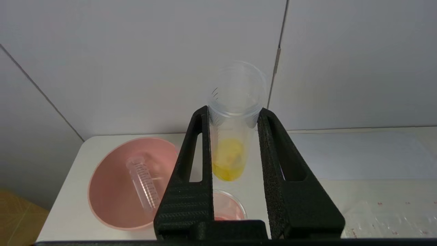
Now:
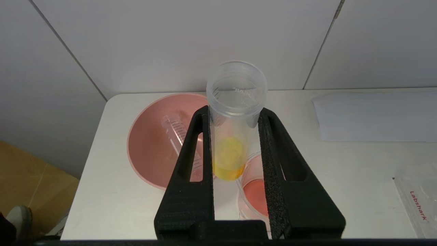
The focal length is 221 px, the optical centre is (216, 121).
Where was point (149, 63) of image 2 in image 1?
[120, 109]
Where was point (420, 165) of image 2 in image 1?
[365, 203]
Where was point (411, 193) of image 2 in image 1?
[355, 230]
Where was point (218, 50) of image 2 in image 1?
[179, 99]
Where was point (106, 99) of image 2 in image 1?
[83, 140]
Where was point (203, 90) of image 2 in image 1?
[172, 132]
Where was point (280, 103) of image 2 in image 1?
hidden
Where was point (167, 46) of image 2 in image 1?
[134, 96]
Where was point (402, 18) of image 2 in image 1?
[331, 73]
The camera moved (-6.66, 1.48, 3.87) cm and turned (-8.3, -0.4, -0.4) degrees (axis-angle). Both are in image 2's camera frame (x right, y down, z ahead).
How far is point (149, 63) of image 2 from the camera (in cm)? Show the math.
Match in image 1: (120, 109)
Lens distortion: small
Corrected for the turn = (120, 109) rotated by (8.3, 0.4, 0.4) degrees = (120, 76)
Shift in x = 120 - 149 = -29 px
Pixels from centre = 120 - 216 = -96 px
Depth = (focal length * move right - pixels from centre * move ahead) / shift = (221 * (-6.66) - (-96) * 3.87) / (-29) = (-1471.86 - (-371.52)) / (-29) = -1100.34 / (-29) = 37.9 cm
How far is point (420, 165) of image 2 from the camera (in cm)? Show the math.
Match in image 1: (365, 203)
Lens distortion: small
Corrected for the turn = (365, 203) rotated by (8.3, 0.4, 0.4) degrees = (361, 169)
Shift in x = 361 - 420 = -59 px
Pixels from centre = 361 - 216 = 145 px
Depth = (focal length * move right - pixels from centre * move ahead) / shift = (221 * (-6.66) - 145 * 3.87) / (-59) = (-1471.86 - 561.15) / (-59) = -2033.01 / (-59) = 34.5 cm
